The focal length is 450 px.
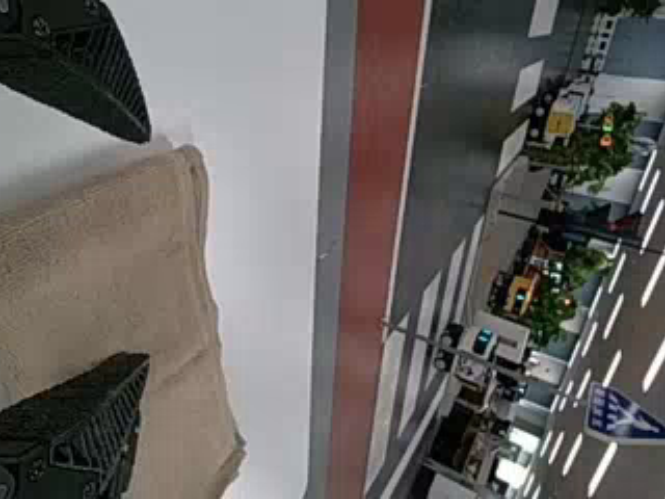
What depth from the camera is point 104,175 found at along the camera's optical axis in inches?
12.07

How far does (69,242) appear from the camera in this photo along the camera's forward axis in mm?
288

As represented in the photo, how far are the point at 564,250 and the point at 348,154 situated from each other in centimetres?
1258.7

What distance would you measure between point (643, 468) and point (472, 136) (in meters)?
4.430

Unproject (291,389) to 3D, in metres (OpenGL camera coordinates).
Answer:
(-0.059, -0.203, -0.650)

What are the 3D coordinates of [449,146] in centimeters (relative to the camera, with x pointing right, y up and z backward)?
(105.1, 92.4, -404.9)

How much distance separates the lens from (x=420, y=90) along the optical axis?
3.027 meters

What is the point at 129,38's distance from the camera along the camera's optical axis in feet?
0.957

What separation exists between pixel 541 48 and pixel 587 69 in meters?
7.422

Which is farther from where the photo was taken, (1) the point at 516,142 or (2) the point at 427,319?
(1) the point at 516,142

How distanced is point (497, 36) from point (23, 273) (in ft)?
16.390

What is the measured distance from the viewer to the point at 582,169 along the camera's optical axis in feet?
26.504

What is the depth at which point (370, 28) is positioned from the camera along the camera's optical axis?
7.161ft

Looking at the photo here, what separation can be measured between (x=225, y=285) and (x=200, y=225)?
0.094m

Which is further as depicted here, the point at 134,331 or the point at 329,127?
the point at 329,127

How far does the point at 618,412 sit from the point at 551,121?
20.982ft

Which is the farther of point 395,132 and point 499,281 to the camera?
point 499,281

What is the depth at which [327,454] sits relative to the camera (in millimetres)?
3479

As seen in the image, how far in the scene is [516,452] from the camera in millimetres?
10478

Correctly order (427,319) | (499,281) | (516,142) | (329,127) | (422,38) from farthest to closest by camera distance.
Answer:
(499,281) > (516,142) > (427,319) > (422,38) > (329,127)

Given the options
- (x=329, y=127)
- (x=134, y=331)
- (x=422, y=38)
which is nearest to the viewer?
(x=134, y=331)

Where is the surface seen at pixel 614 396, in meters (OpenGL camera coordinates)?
(1.902, -0.991, -3.055)

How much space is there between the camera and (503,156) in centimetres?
672.1
